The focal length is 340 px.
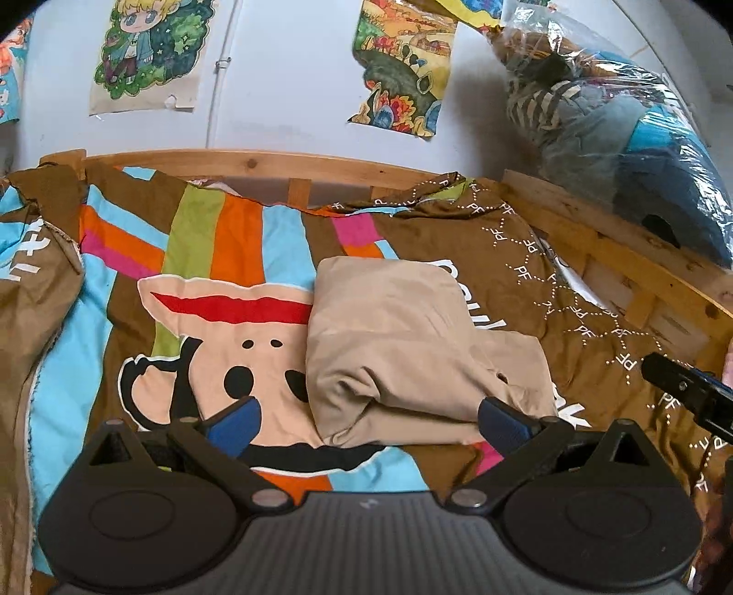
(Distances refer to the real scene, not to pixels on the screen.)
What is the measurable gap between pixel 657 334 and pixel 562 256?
29.0 cm

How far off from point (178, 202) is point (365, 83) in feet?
1.649

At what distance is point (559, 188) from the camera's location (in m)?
0.699

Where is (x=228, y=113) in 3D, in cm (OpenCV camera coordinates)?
(-30.5, -43.3, 58.9)

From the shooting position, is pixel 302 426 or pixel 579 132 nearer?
pixel 302 426

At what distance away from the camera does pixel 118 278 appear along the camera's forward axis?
0.329 m

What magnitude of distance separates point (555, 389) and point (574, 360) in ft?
0.244

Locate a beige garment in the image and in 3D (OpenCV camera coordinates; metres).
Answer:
[403, 339], at (0.030, 0.022, 0.306)

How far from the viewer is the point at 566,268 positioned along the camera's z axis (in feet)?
2.105

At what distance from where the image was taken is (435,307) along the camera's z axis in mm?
416

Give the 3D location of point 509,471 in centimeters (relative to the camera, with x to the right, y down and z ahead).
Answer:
(3.1, 3.5, 6.6)

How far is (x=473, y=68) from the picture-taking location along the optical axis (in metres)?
0.707

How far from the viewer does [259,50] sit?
0.533 m

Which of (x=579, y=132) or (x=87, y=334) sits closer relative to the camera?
(x=87, y=334)

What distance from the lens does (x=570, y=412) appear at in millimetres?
370

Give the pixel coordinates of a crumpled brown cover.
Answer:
[32,284]

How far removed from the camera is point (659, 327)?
0.490 metres

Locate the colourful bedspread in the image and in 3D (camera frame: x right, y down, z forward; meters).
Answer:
(220, 238), at (-0.250, -0.128, 0.517)

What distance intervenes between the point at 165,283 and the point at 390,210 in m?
0.509

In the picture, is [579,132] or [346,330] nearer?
[346,330]
